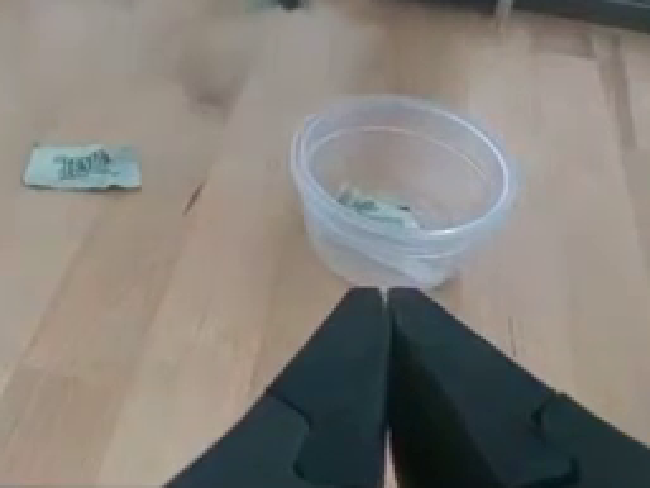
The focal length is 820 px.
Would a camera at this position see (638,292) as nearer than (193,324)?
No

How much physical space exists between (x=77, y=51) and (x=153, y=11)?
0.07 meters

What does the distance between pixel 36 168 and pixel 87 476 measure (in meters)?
0.18

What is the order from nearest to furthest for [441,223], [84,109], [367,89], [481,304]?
[481,304] → [441,223] → [84,109] → [367,89]

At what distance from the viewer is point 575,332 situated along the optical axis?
393 mm

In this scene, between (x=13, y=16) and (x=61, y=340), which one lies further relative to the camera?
(x=13, y=16)

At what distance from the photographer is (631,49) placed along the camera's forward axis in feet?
2.02

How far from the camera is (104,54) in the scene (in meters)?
0.51

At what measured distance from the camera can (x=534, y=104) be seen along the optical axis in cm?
53.9

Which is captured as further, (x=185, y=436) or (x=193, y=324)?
(x=193, y=324)

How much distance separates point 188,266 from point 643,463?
1.108 ft

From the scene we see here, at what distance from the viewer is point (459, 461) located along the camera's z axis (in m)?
0.07

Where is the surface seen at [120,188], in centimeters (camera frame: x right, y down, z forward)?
(-10.6, -2.9, 42.1)

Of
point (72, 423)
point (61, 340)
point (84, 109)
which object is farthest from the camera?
point (84, 109)

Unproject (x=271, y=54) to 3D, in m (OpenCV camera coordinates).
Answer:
(-0.036, -0.126, 0.540)

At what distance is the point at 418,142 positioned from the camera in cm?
42.6

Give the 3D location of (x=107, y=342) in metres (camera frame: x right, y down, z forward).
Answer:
(-0.093, 0.042, 0.350)

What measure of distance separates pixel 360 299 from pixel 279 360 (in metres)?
0.26

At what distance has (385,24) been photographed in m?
0.59

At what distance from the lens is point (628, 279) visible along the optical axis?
0.42 metres

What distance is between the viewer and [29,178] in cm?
41.8

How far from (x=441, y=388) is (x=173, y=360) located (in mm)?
285

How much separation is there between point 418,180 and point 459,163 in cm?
2.6
